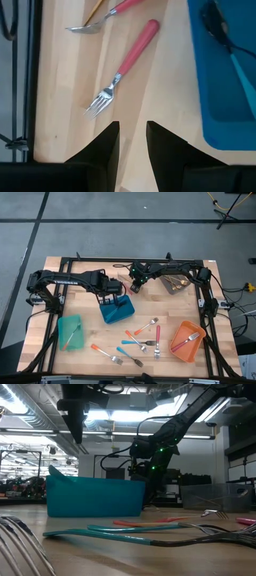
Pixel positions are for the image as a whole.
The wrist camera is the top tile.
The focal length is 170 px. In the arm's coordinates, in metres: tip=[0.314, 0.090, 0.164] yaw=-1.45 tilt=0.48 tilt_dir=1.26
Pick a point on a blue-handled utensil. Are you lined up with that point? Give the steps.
Blue-handled utensil: pixel (250, 90)
Going straight down, the gripper lands at: (171, 94)
Offset right in the picture ~ 0.099 m
Offset up in the picture ~ 0.010 m
Picture right, in the arm's axes = (cos(yaw), sin(yaw)) = (cos(-1.45), sin(-1.45)) = (0.121, -0.993)
Picture up, in the arm's axes = (-sin(yaw), cos(yaw)) = (0.993, 0.121)
Move = offset right * picture right + offset up * picture up = 0.099 * (0.121, -0.993) + 0.010 * (0.993, 0.121) = (0.022, -0.097) m
Goal = tip + move = (0.314, 0.090) + (0.022, -0.097) = (0.336, -0.007) m
Length of the move = sqrt(0.022**2 + (-0.097)**2) = 0.099 m
Lined up (within 0.02 m)? 0.099 >= 0.02, so no
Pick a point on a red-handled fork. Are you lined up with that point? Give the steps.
Red-handled fork: pixel (128, 59)
Going straight down, the gripper lands at: (171, 94)
Offset right in the picture ~ -0.068 m
Offset up in the picture ~ 0.054 m
Picture right, in the arm's axes = (cos(yaw), sin(yaw)) = (cos(-1.45), sin(-1.45)) = (0.121, -0.993)
Picture up, in the arm's axes = (-sin(yaw), cos(yaw)) = (0.993, 0.121)
Move = offset right * picture right + offset up * picture up = -0.068 * (0.121, -0.993) + 0.054 * (0.993, 0.121) = (0.045, 0.074) m
Goal = tip + move = (0.314, 0.090) + (0.045, 0.074) = (0.359, 0.164) m
Length of the move = sqrt(0.045**2 + 0.074**2) = 0.087 m
Lined up (within 0.02 m)? 0.087 >= 0.02, so no
